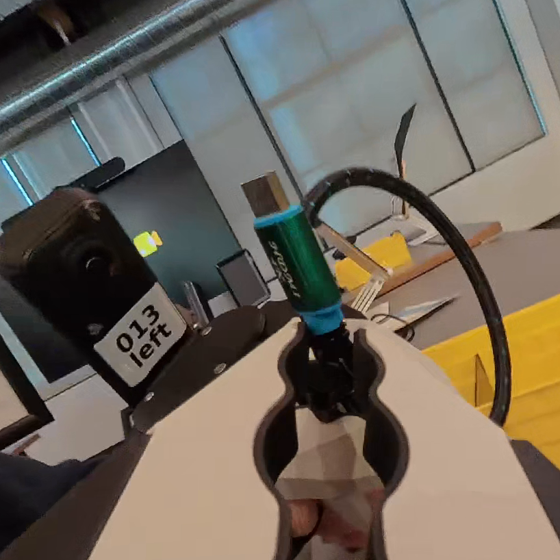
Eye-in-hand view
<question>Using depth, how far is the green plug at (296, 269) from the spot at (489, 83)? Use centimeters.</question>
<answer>567.8 cm</answer>
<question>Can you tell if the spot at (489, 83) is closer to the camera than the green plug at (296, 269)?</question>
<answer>Nope</answer>
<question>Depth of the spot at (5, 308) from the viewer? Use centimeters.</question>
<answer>394.9 cm</answer>
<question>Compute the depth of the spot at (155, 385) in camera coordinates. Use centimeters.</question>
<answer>24.8 cm</answer>
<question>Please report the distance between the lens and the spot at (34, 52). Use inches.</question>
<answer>193.0 in</answer>
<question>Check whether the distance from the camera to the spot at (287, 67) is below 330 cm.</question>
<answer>Nope</answer>
